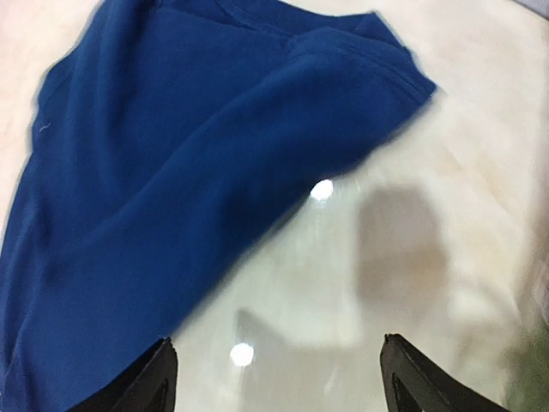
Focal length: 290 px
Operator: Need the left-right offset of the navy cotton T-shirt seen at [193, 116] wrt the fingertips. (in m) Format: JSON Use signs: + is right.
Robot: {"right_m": -0.046}
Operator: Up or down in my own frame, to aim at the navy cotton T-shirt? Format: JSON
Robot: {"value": "up"}
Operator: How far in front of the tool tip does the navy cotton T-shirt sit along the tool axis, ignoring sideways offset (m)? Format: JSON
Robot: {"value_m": 0.095}
